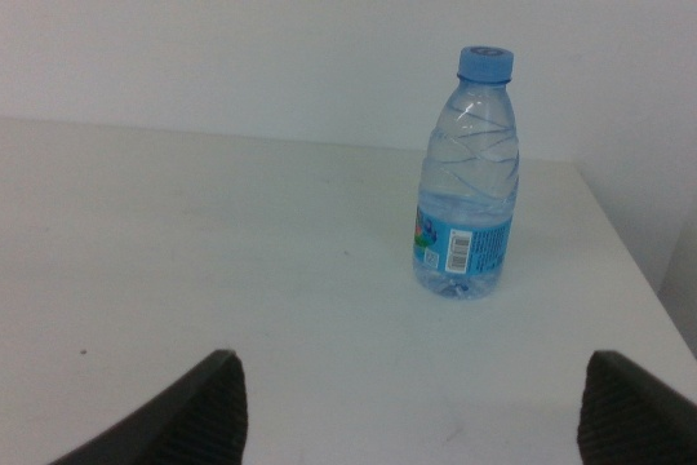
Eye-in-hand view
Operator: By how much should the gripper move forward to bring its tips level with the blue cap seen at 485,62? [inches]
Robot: 10.3 inches.
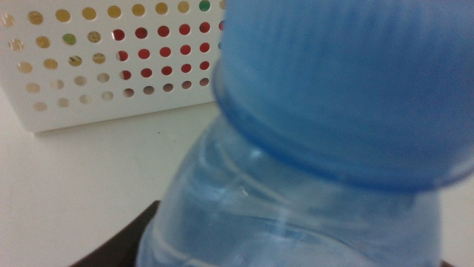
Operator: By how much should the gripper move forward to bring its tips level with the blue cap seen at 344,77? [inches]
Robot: 8.4 inches.
